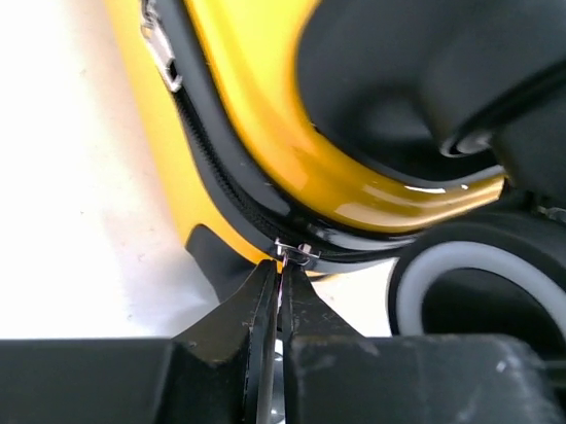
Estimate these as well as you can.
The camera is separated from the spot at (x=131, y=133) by 11 inches.
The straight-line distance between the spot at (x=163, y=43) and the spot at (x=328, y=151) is 3 inches.
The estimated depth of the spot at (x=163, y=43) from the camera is 5 inches.
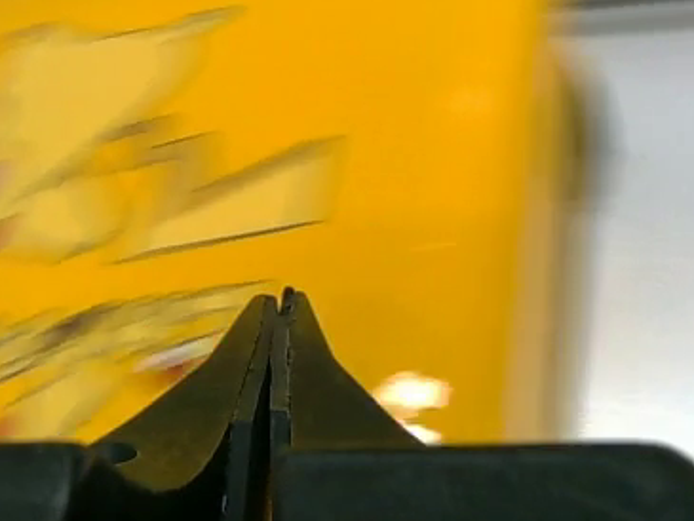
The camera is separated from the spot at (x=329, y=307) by 9 inches.
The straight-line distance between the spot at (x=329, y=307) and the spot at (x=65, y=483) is 8 inches.
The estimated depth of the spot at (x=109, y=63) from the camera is 13 inches.
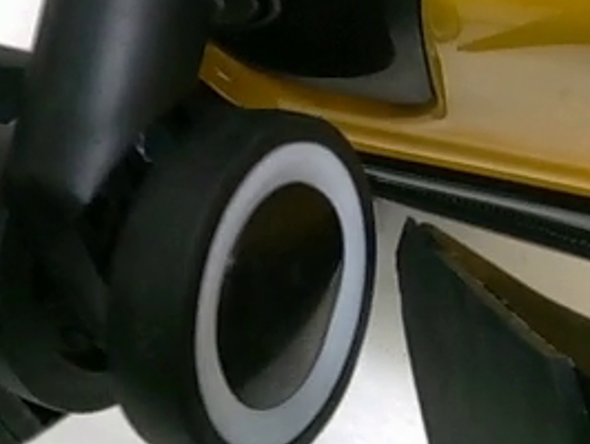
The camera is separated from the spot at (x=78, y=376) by 6 inches.
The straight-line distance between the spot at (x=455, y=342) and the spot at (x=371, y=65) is 2 inches.
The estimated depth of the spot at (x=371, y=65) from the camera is 6 inches.
